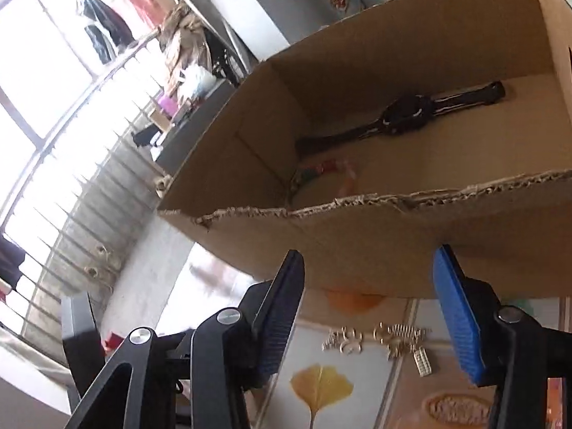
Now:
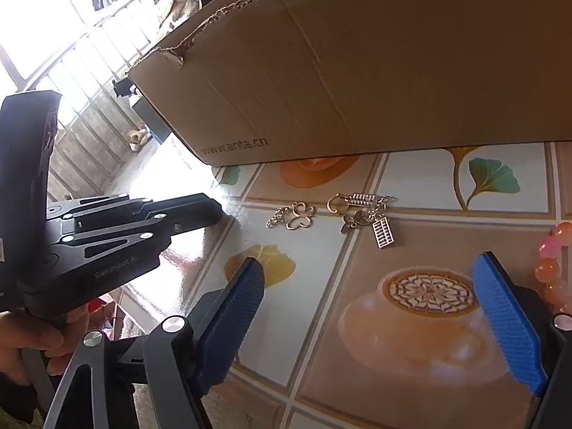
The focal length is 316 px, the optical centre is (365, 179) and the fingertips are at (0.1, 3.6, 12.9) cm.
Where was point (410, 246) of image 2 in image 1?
[445, 373]
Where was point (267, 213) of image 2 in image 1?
[321, 335]
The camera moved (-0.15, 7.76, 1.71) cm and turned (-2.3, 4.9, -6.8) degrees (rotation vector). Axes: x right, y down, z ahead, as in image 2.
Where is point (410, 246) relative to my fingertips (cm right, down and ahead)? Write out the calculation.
In image 1: (445, 373)
Lens distortion: too large to triangulate
Estimated depth ≈ 14.0 cm
Right of the camera = (x - centre x) × depth / focal length = (410 - 365) × 14.0 / 316 = 2.0 cm
Down from the camera = (y - centre y) × depth / focal length = (246 - 179) × 14.0 / 316 = 3.0 cm
Offset = (right, down, depth) - fingertips = (2.0, 3.0, 14.0) - (0.1, 3.6, 12.9) = (1.9, -0.6, 1.1) cm
Would the fingertips close on that exact spot? maybe
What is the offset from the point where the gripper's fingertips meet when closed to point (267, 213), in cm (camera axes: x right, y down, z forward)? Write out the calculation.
In image 1: (321, 335)
Lens distortion: too large to triangulate
Estimated depth ≈ 19.0 cm
Right of the camera ≈ -6.1 cm
Down from the camera ≈ 2.1 cm
Offset = (right, down, depth) - fingertips = (-6.1, 2.1, 19.0) - (0.1, 3.6, 12.9) = (-6.2, -1.5, 6.1) cm
Would the fingertips close on that exact spot? no
